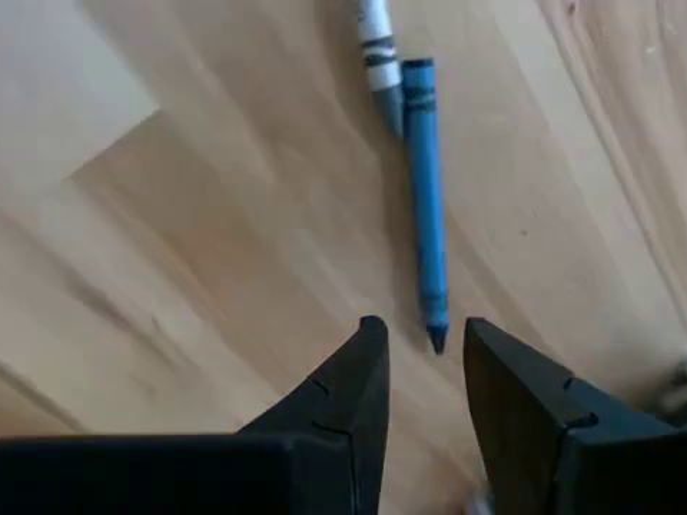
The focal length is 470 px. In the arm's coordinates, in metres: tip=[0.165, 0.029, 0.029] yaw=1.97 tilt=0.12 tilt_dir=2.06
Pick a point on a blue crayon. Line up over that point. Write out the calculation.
Blue crayon: pixel (424, 200)
Where the gripper would land: (406, 269)
Error right in the image ≈ 0.004 m
Error up in the image ≈ 0.023 m
Image right, in the arm's axes = (cos(yaw), sin(yaw)) = (cos(1.97), sin(1.97)) = (-0.389, 0.921)
Image up, in the arm's axes = (-sin(yaw), cos(yaw)) = (-0.921, -0.389)
Move = error right * image right + error up * image up = 0.004 * (-0.389, 0.921) + 0.023 * (-0.921, -0.389) = (-0.023, -0.005) m
Target = tip + move = (0.165, 0.029) + (-0.023, -0.005) = (0.142, 0.024) m
Distance to move = sqrt((-0.023)^2 + (-0.005)^2) = 0.024 m
Lined up to begin with (within 0.02 m)? 0.024 >= 0.02, so no
